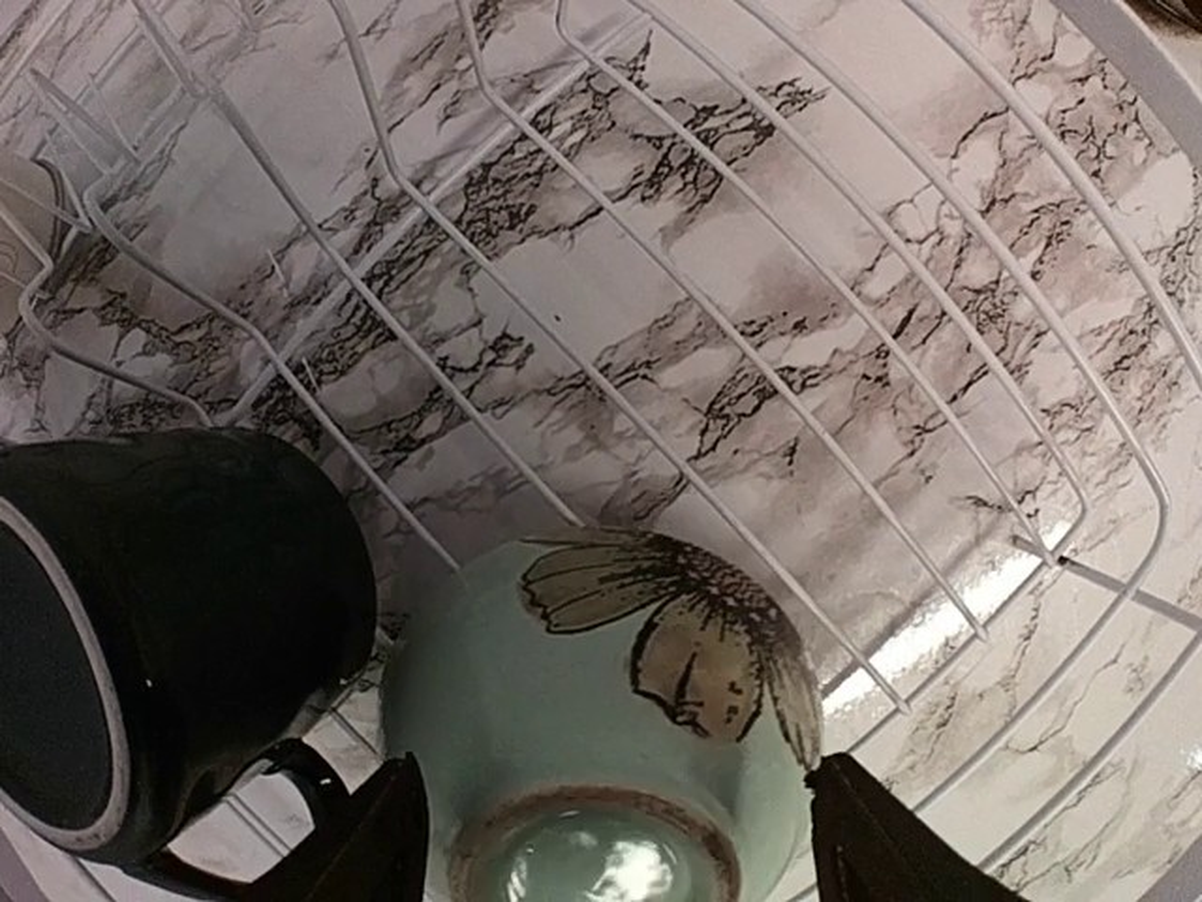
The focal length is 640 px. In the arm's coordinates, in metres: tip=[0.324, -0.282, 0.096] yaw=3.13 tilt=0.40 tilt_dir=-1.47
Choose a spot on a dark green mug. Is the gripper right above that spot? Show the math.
Dark green mug: pixel (169, 639)
Spot straight below the gripper: (621, 774)
Gap right in the image ≈ -0.073 m
Gap up in the image ≈ 0.026 m
Image right, in the arm's axes = (cos(yaw), sin(yaw)) = (cos(3.13), sin(3.13)) = (-1.000, 0.012)
Image up, in the arm's axes = (-sin(yaw), cos(yaw)) = (-0.012, -1.000)
Move = gap right × image right + gap up × image up = -0.073 × (-1.000, 0.012) + 0.026 × (-0.012, -1.000) = (0.073, -0.027) m
Goal = tip + move = (0.324, -0.282) + (0.073, -0.027) = (0.397, -0.309) m
Distance to move = √(0.073² + (-0.027)²) = 0.078 m
Lined up (within 0.02 m)? 0.078 ≥ 0.02, so no
